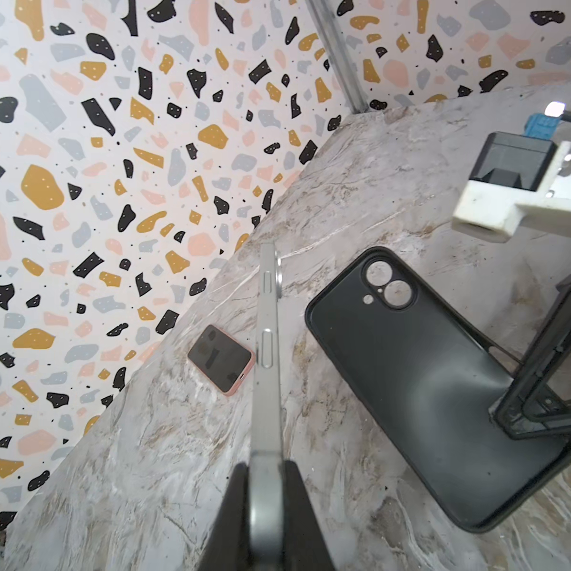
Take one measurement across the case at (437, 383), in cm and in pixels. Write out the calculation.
True span ~ 7.7 cm
Endpoints: (385, 434), (487, 337)
Apparent span = sqrt((487 - 385)**2 + (434 - 337)**2) = 141 px
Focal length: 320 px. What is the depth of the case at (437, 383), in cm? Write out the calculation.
Distance = focal length * true span / apparent span = 320 * 7.7 / 141 = 17.5 cm
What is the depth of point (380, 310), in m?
0.210
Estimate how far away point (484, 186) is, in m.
0.169
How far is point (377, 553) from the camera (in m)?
0.273
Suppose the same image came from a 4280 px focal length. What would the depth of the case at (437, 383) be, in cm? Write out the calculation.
Distance = focal length * true span / apparent span = 4280 * 7.7 / 141 = 233.7 cm
